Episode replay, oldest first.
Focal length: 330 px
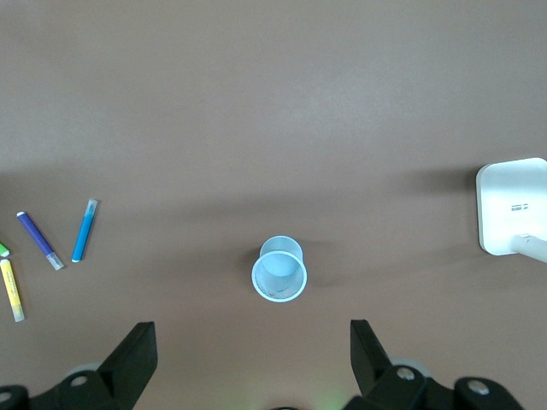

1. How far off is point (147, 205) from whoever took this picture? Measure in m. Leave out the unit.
0.632
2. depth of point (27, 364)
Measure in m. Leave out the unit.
0.710
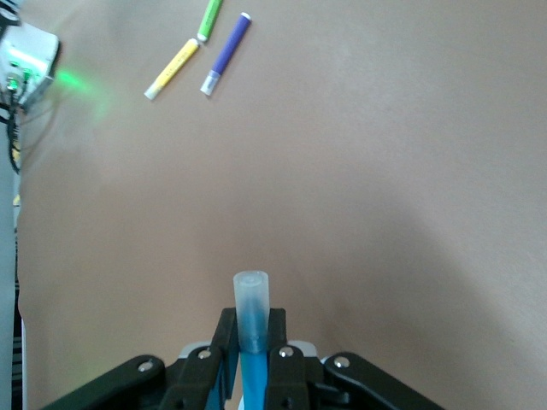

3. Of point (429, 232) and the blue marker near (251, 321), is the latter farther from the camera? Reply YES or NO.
NO
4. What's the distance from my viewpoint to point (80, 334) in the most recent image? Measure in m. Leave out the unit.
0.544
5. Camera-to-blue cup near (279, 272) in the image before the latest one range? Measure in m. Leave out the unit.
0.627
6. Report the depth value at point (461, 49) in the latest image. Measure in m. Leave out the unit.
0.315
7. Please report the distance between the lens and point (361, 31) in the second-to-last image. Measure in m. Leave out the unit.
0.556
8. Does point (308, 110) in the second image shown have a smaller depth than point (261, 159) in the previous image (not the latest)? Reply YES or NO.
YES
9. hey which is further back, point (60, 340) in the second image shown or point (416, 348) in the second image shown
point (60, 340) in the second image shown
